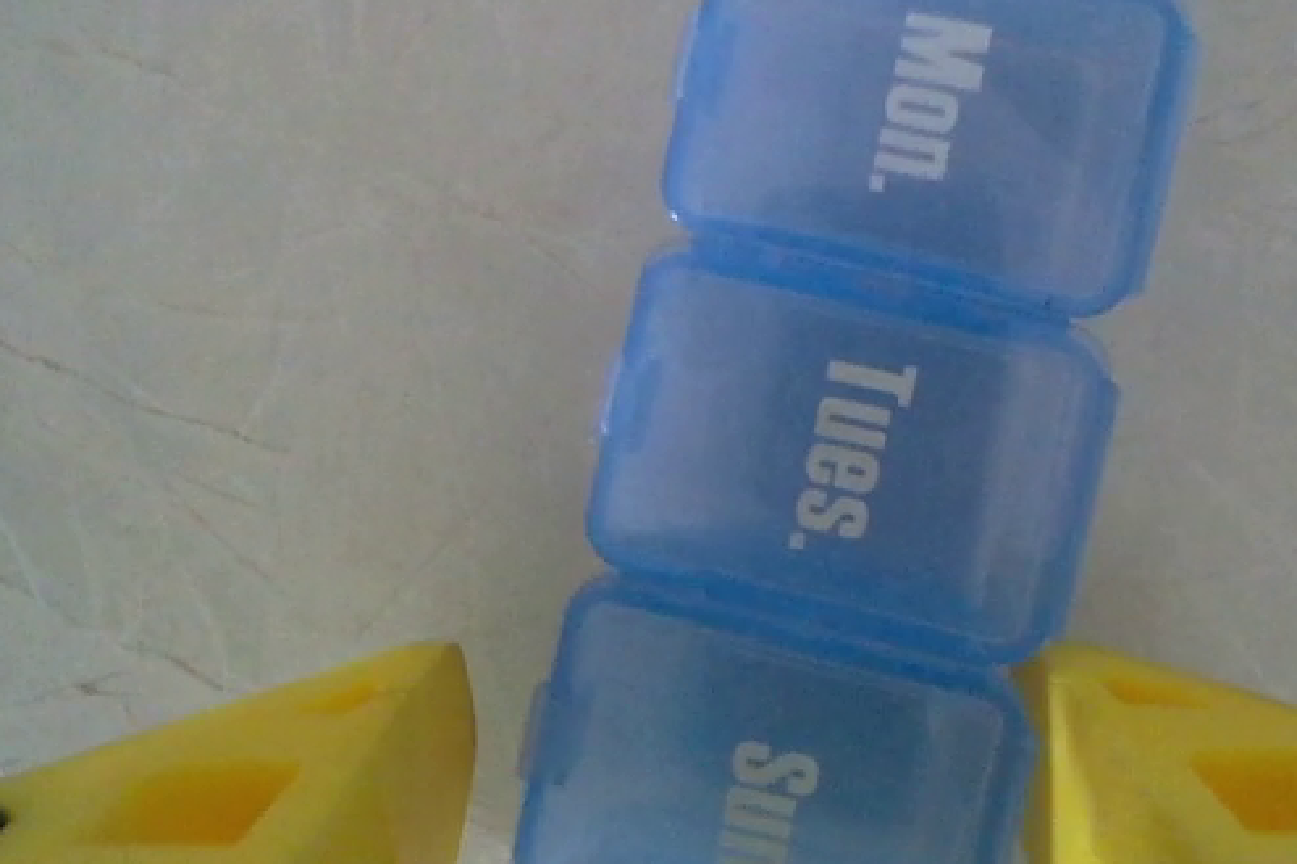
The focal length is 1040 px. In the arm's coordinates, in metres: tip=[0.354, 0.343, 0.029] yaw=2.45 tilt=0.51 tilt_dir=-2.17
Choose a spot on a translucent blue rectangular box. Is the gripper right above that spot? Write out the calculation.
Translucent blue rectangular box: at (870, 442)
Going straight down, the gripper lands at: (734, 697)
Error right in the picture ≈ 0.011 m
Error up in the picture ≈ 0.024 m
Picture right, in the arm's axes = (cos(yaw), sin(yaw)) = (cos(2.45), sin(2.45)) = (-0.770, 0.638)
Picture up, in the arm's axes = (-sin(yaw), cos(yaw)) = (-0.638, -0.770)
Move = error right × picture right + error up × picture up = 0.011 × (-0.770, 0.638) + 0.024 × (-0.638, -0.770) = (-0.024, -0.011) m
Goal = tip + move = (0.354, 0.343) + (-0.024, -0.011) = (0.330, 0.332) m
Distance to move = √((-0.024)² + (-0.011)²) = 0.026 m
Lined up (within 0.02 m)? 0.026 ≥ 0.02, so no
